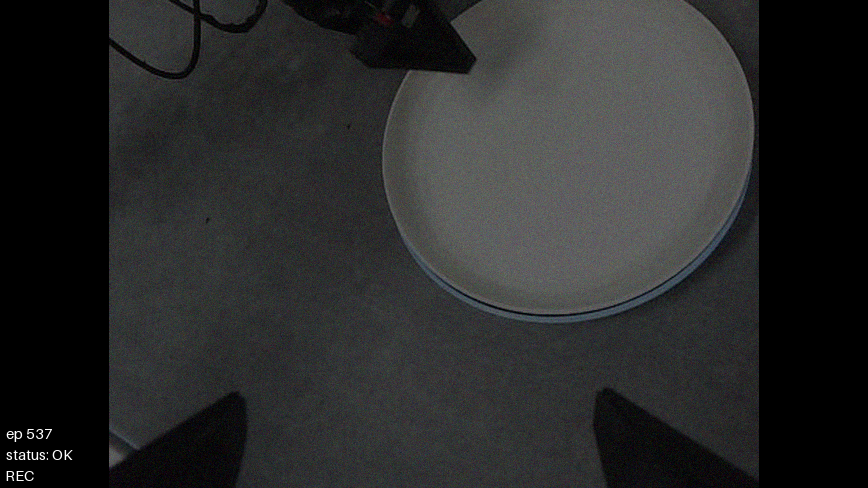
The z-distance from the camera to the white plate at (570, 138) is 38.3 cm.
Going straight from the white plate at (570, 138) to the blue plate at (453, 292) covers 11.9 cm.
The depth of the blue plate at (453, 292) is 35.6 cm.
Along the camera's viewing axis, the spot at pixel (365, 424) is 35.8 cm out.
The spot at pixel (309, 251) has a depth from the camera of 41.3 cm.
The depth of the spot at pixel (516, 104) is 40.0 cm.
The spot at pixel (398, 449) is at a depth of 34.8 cm.
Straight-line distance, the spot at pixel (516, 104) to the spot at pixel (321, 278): 16.7 cm.
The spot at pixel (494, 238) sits 37.3 cm from the camera.
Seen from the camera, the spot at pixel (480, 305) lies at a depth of 35.0 cm.
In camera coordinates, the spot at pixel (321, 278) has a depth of 40.3 cm.
